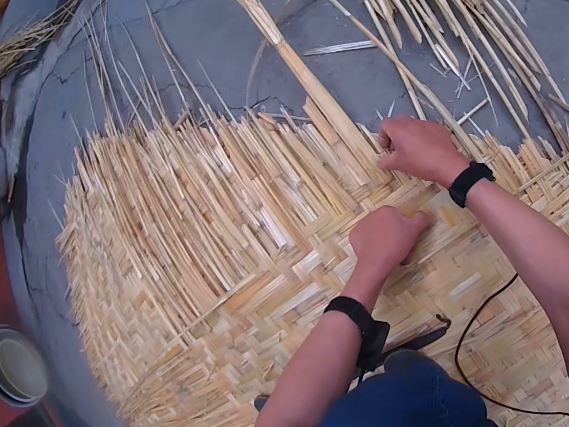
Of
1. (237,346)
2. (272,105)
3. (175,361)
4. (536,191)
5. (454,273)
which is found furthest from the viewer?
(175,361)

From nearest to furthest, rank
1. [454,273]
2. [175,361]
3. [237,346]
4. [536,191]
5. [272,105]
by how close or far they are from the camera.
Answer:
[536,191]
[454,273]
[272,105]
[237,346]
[175,361]

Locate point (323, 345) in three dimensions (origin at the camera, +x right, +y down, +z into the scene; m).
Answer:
(0.035, 0.139, 0.312)

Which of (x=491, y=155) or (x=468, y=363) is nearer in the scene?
(x=491, y=155)

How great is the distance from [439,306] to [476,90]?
36.2cm

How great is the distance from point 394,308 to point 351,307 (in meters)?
0.186

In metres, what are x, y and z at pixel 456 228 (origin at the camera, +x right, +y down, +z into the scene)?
(0.260, 0.026, 0.428)

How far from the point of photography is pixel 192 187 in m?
0.610

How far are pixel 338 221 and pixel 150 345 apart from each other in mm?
661

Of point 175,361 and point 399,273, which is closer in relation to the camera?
point 399,273

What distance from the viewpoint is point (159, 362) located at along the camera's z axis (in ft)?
2.499

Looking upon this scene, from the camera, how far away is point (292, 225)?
530 millimetres

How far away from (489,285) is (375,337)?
227 mm

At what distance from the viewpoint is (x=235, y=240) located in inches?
22.77

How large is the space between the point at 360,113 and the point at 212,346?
1.873ft

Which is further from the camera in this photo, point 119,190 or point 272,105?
point 119,190

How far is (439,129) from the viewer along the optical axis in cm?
37.2

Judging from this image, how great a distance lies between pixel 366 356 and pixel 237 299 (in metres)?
0.304

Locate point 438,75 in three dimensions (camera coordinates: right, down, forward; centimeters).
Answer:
(23.4, -22.4, 42.2)

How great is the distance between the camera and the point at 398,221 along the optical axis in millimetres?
407

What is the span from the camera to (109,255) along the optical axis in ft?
2.588

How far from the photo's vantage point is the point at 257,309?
1.892ft

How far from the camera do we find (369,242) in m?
0.422
